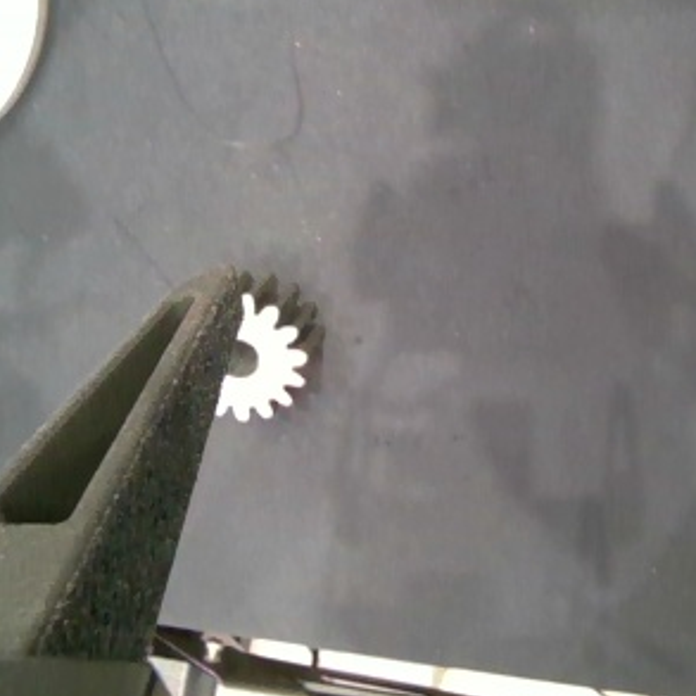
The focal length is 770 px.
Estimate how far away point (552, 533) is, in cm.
33.4
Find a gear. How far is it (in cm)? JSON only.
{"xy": [276, 333], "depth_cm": 27.7}
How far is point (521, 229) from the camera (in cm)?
29.1
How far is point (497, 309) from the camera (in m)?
0.302
